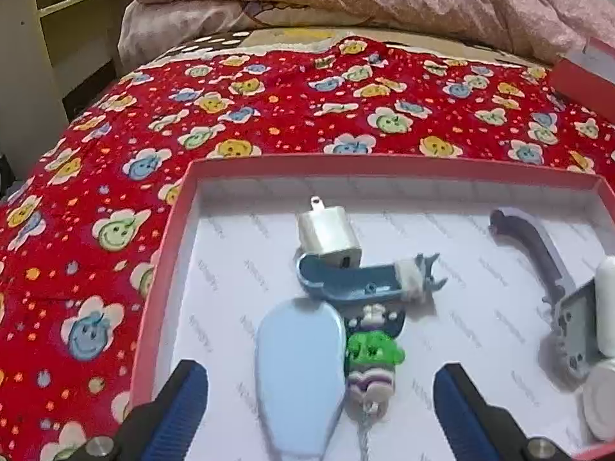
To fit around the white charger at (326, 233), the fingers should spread 0.04 m.
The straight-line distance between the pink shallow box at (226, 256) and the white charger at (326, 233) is 0.06 m.
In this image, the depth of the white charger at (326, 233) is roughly 0.19 m.
